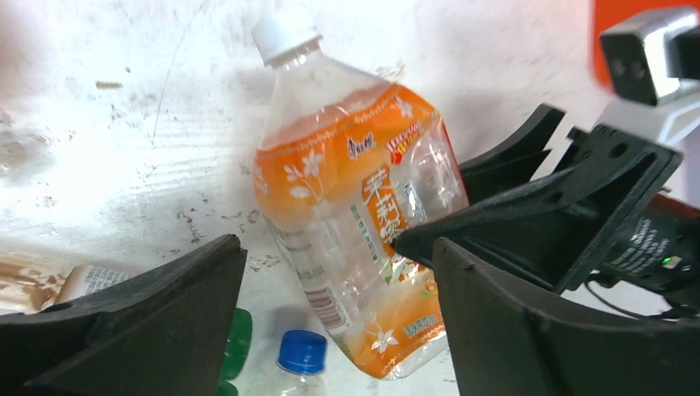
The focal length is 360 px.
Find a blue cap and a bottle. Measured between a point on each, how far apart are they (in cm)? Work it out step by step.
Blue cap: pixel (305, 344), depth ≈ 22.3 cm
Bottle: pixel (358, 179), depth ≈ 17.7 cm
Gap across the image ≈ 10.5 cm
Depth gap = 22.3 - 17.7 = 4.6 cm
Distance = sqrt(gap across the image^2 + depth gap^2) = sqrt(10.5^2 + 4.6^2) = 11.5 cm
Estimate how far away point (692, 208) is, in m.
0.20
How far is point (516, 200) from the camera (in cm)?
17.6
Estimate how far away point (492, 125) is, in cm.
34.3
